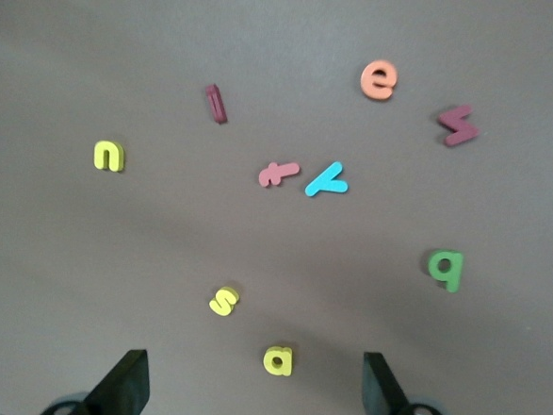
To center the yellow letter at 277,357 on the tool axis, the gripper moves 0.7 cm to the right and 7.8 cm down.
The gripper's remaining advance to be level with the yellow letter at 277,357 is 16.0 cm.
